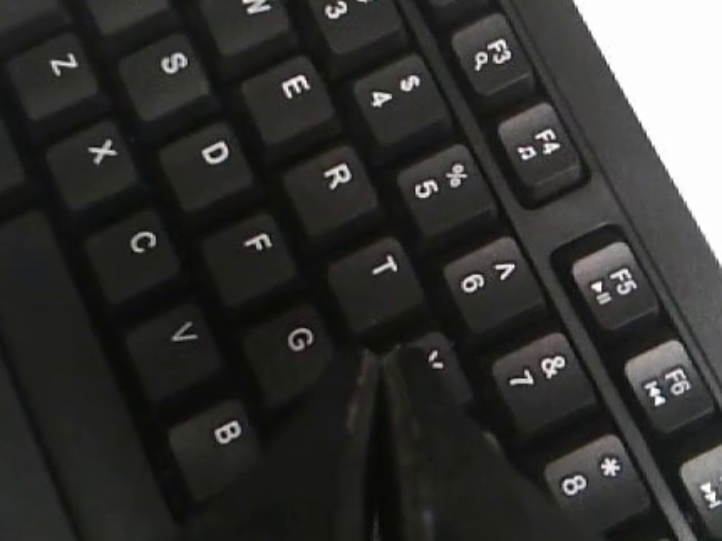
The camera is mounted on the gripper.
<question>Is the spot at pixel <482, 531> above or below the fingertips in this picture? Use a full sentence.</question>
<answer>The spot at pixel <482, 531> appears below the fingertips in the picture.</answer>
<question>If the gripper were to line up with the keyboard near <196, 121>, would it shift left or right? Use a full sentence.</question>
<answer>To bring the tool in line with the keyboard near <196, 121>, nudge it left.</answer>
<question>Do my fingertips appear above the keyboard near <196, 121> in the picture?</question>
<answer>No.</answer>
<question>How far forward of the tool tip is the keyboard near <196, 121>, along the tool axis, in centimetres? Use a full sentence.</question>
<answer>The keyboard near <196, 121> lies ahead of the gripper tips, along the gripper axis, by 5.3 centimetres.</answer>
